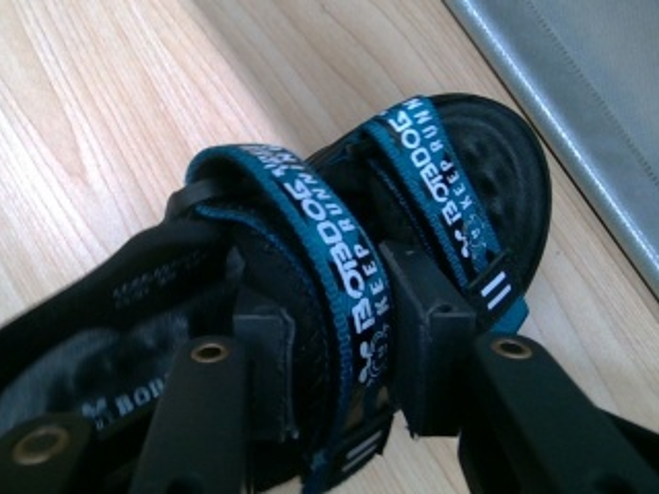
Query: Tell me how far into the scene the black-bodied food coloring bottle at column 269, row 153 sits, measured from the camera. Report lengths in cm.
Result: I don't see the black-bodied food coloring bottle anywhere in the frame.
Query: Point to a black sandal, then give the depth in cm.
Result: column 272, row 309, 7.6 centimeters
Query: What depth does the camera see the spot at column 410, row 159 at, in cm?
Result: Around 9.9 centimeters.
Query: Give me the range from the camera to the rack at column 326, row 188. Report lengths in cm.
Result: There isn't a rack in this view.
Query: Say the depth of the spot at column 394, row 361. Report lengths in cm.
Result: Around 8.5 centimeters.
